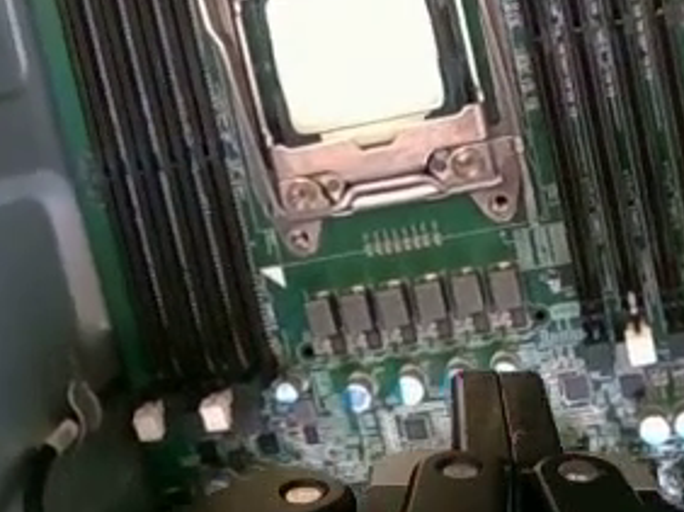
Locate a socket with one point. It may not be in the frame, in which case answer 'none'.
(x=360, y=35)
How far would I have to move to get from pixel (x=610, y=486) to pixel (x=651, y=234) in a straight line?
142 mm.
